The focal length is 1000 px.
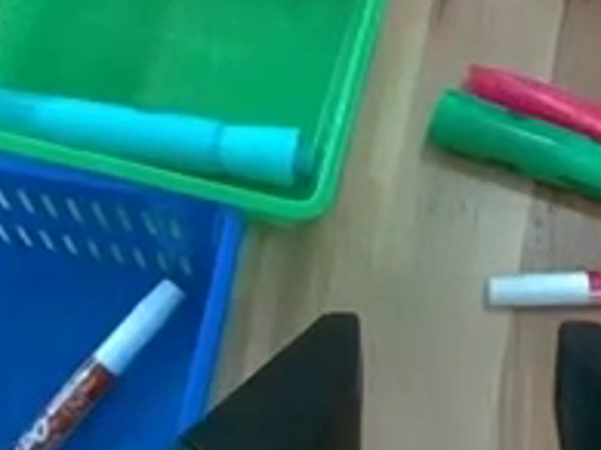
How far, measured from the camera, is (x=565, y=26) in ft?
1.10

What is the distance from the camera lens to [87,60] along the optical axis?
13.38 inches

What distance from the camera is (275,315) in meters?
0.31

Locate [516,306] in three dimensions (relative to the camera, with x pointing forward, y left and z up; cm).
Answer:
(30.7, -6.7, -2.5)

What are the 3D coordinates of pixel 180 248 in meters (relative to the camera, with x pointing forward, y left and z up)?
(0.293, 0.034, -0.006)

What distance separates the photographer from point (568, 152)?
30.6 centimetres

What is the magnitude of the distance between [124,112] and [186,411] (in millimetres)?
106

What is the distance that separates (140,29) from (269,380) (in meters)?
0.27

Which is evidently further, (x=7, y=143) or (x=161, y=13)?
(x=161, y=13)

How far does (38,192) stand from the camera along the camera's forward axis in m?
0.28

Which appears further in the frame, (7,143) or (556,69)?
(556,69)

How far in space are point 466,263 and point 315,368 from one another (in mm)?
229

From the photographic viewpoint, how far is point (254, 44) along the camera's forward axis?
1.106 feet

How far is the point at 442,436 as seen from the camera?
298mm

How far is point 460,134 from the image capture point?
31.4cm

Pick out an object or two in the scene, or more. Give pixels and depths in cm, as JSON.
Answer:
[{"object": "teal marker", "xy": [118, 124], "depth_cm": 31.3}]

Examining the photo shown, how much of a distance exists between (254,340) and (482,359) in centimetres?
7.0
